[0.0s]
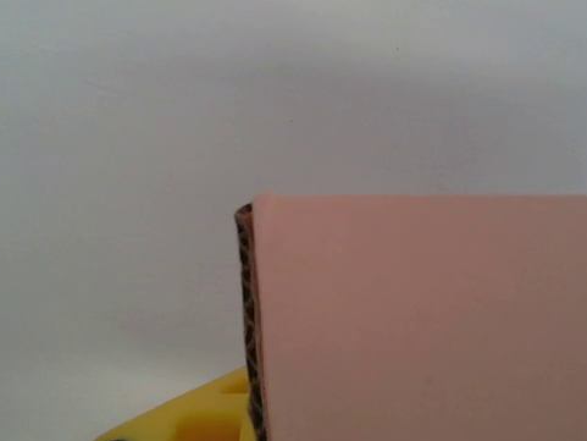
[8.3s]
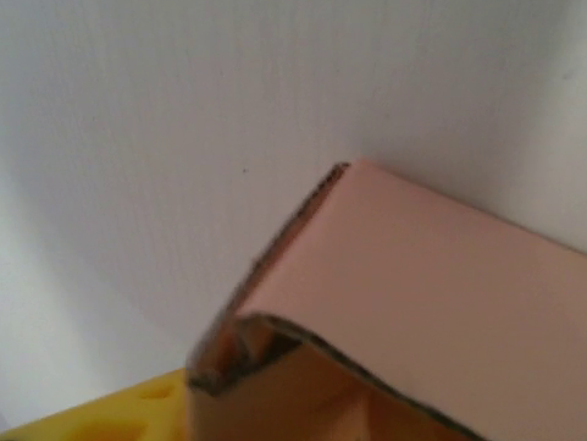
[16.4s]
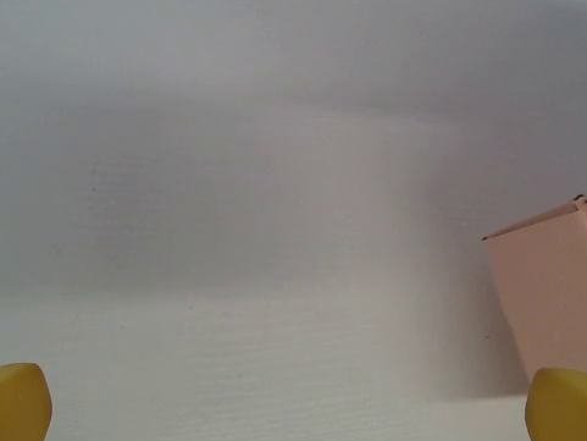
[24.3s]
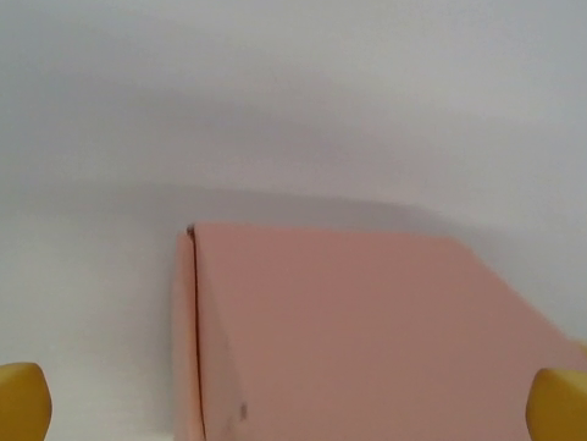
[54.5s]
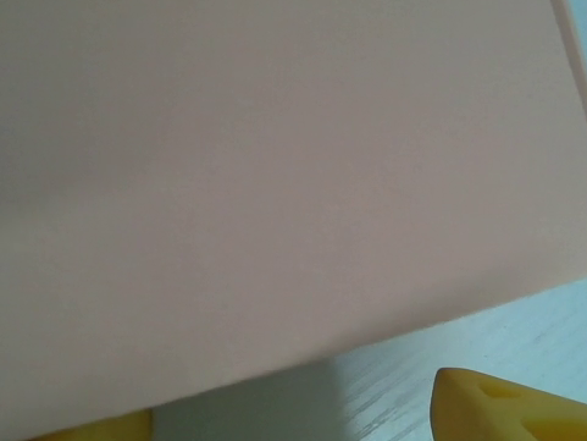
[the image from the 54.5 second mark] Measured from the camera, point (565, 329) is 13.7 cm away.
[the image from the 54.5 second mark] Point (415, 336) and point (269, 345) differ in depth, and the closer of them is point (269, 345).
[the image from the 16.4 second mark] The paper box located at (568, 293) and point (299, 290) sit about 10.8 cm from each other.
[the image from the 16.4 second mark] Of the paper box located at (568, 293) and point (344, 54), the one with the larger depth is point (344, 54).
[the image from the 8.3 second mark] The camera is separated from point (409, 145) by 6.5 cm.
